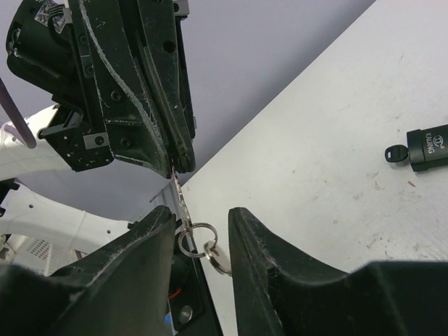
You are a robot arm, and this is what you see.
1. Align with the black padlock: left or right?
From what I can see, right.
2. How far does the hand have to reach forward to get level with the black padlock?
The black padlock: 19.4 cm.
